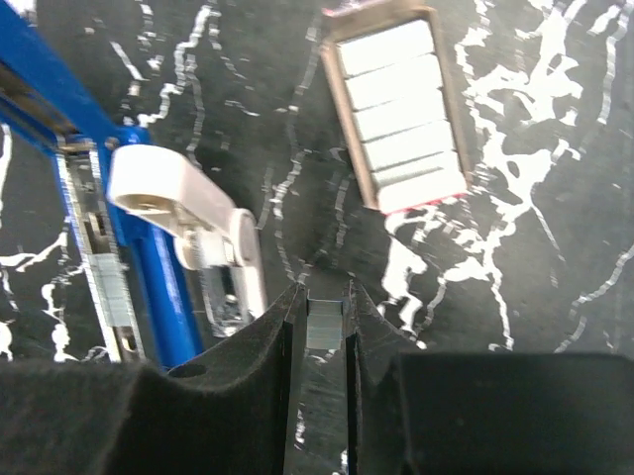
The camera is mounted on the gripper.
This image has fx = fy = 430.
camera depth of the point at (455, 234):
7.5 inches
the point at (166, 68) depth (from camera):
7.3 inches
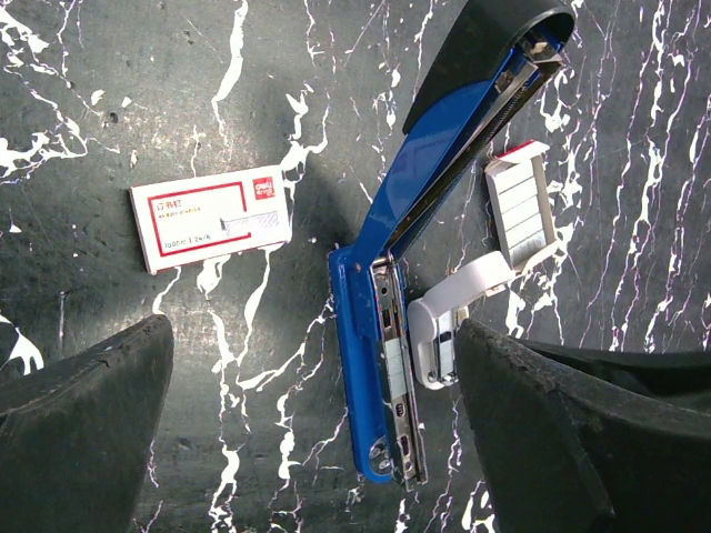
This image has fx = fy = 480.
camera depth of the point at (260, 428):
10.3 inches
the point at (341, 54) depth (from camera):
9.9 inches
